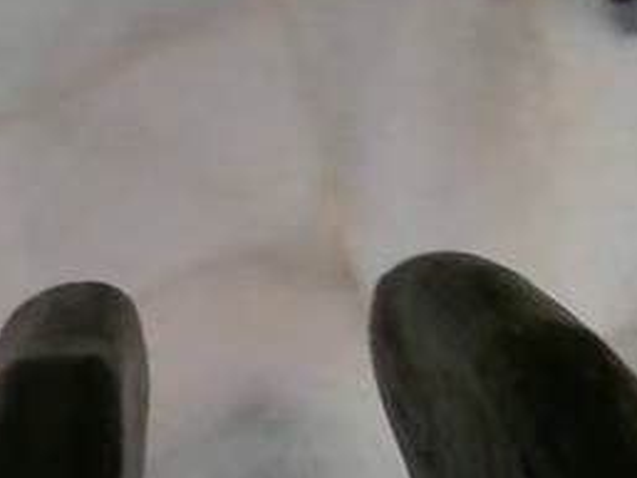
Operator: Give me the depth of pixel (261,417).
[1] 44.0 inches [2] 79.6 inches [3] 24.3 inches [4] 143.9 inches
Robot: 3
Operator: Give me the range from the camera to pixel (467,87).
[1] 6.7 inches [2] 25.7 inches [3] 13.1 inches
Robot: 2
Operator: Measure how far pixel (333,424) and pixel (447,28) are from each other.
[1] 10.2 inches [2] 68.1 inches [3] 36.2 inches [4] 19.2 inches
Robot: 1
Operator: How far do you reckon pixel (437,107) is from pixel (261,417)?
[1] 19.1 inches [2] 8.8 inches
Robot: 2
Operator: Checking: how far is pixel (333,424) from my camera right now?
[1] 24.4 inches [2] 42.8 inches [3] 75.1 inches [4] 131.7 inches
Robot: 1
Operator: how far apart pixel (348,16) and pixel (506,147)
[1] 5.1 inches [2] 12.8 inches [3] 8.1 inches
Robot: 1
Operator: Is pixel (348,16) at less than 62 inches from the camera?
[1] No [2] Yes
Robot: 2
